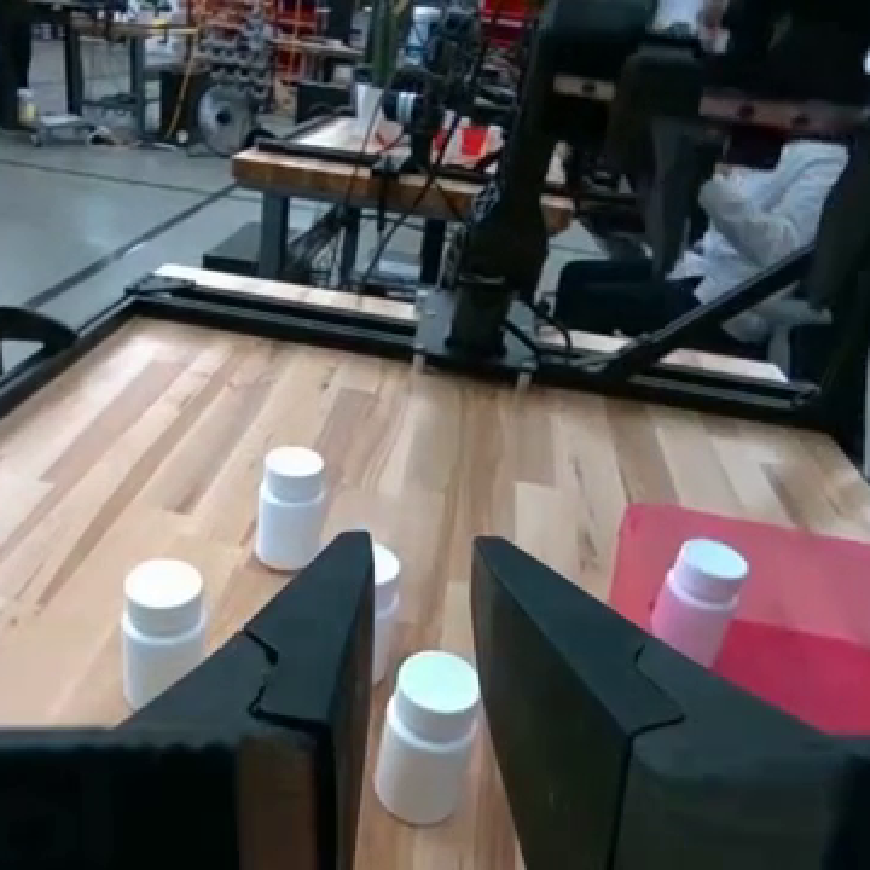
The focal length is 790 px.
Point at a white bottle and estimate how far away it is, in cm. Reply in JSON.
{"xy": [433, 709], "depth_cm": 31.7}
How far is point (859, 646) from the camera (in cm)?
48.8
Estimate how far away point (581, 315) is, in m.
2.010
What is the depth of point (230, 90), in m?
4.959
